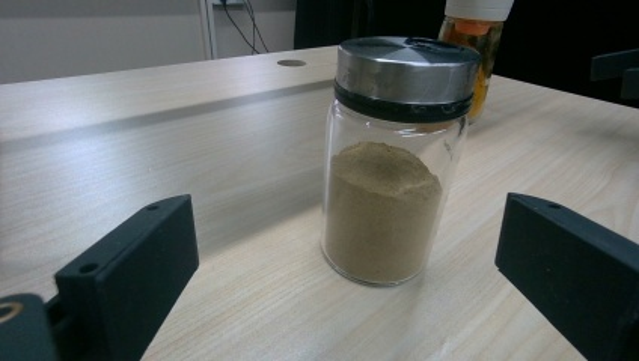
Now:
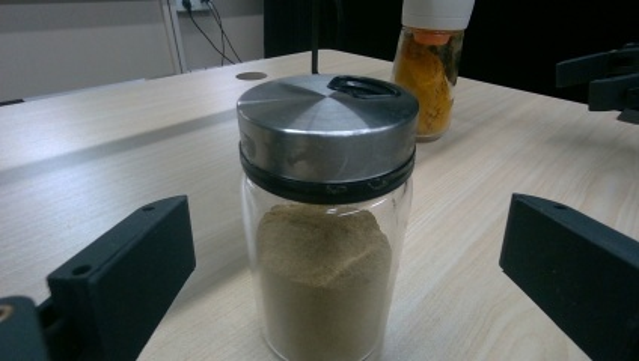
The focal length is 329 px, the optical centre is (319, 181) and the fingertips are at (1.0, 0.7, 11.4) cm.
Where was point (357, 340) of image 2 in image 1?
[409, 256]
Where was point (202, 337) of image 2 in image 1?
[274, 255]
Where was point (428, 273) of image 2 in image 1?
[463, 225]
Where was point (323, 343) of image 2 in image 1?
[383, 253]
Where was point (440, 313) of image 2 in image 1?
[474, 254]
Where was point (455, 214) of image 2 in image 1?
[487, 184]
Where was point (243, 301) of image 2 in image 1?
[305, 233]
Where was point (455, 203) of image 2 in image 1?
[487, 176]
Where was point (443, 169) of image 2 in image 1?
[476, 148]
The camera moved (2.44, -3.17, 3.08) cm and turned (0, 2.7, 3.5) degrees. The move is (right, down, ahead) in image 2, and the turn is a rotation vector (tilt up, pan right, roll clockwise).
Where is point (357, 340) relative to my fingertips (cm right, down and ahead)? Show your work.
In image 1: (409, 256)
Lens distortion: small
Without the rotation = (409, 256) rotated by (0, -2.7, -3.5) degrees = (397, 250)
Parallax in y = 250 - 340 = -90 px
Pixels from centre = 250 - 181 = 69 px
Depth = (focal length × move down - pixels from centre × move ahead) / parallax = (329 × (-3.17) - 69 × 3.08) / (-90) = (-1042.93 - 212.52) / (-90) = -1255.45 / (-90) = 13.9 cm
Right of the camera = (x - centre x) × depth / focal length = (357 - 319) × 13.9 / 329 = 1.6 cm
Down from the camera = (y - centre y) × depth / focal length = (340 - 181) × 13.9 / 329 = 6.7 cm
From the fingertips = (right, down, depth) - fingertips = (1.6, 6.7, 13.9) - (1.0, 0.7, 11.4) = (0.6, 6.0, 2.5) cm
If I closed now, would that point be between the fingertips? no
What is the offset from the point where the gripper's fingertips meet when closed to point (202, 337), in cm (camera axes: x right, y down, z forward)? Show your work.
In image 1: (274, 255)
Lens distortion: small
Without the rotation = (274, 255) rotated by (0, -2.7, -3.5) degrees = (263, 259)
Parallax in y = 259 - 337 = -78 px
Pixels from centre = 259 - 181 = 78 px
Depth = (focal length × move down - pixels from centre × move ahead) / parallax = (329 × (-3.17) - 78 × 3.08) / (-78) = (-1042.93 - 240.24) / (-78) = -1283.17 / (-78) = 16.5 cm
Right of the camera = (x - centre x) × depth / focal length = (202 - 319) × 16.5 / 329 = -5.9 cm
Down from the camera = (y - centre y) × depth / focal length = (337 - 181) × 16.5 / 329 = 7.8 cm
From the fingertips = (right, down, depth) - fingertips = (-5.9, 7.8, 16.5) - (1.0, 0.7, 11.4) = (-6.9, 7.1, 5.1) cm
If I closed now, would that point be between the fingertips? no
